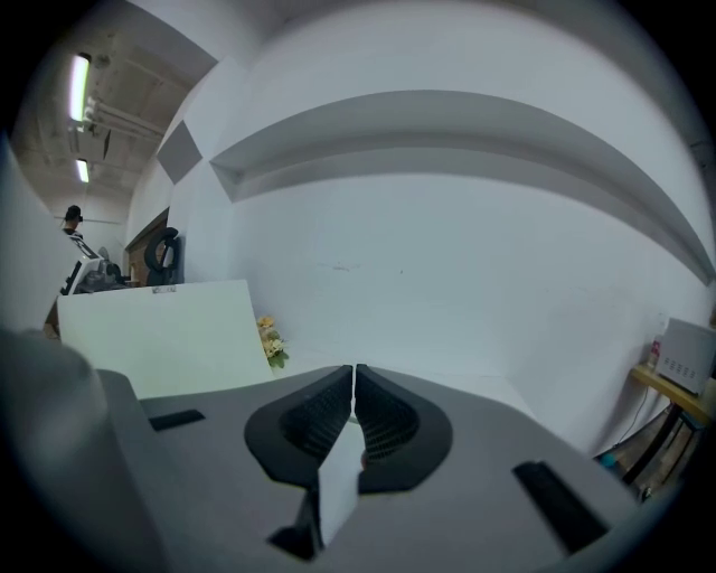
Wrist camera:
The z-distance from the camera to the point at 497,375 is 0.390 meters.
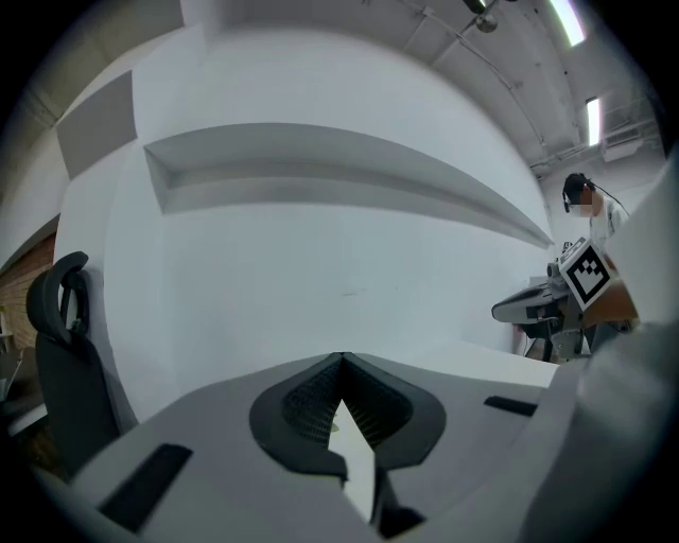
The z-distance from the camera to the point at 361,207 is 0.520 meters.
